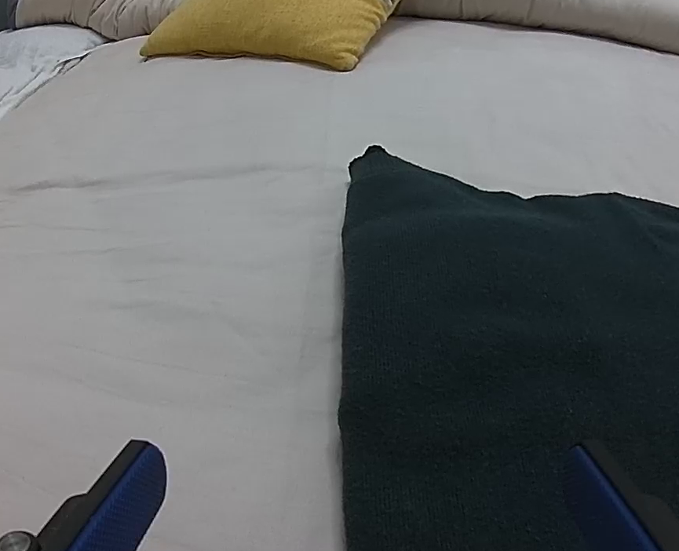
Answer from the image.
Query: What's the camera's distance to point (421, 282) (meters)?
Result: Point (421, 282) sits about 0.260 meters away.
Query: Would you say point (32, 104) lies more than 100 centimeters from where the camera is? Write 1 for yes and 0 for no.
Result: 0
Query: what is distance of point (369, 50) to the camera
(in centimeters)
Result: It's 66.2 centimeters away.
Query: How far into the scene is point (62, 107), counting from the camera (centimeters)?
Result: Looks like 63.1 centimeters.
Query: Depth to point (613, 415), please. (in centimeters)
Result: I'd say 18.9 centimeters.
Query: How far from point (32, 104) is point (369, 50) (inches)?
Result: They're about 23.0 inches apart.
